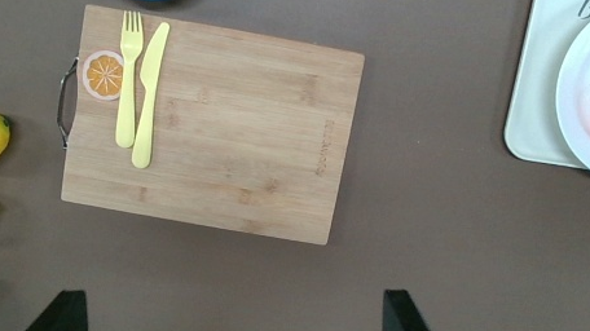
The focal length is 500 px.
Operator: If the hand keeps moving straight where it points, how far until the fingertips are level with the cutting board at [254, 115] (centimetres)? Round it.
Robot: 43 cm
Operator: Relative to the claw's center line in the wrist camera, how far up or down is the cutting board at [254, 115] (centimetres)? Round it.
Robot: 2 cm up
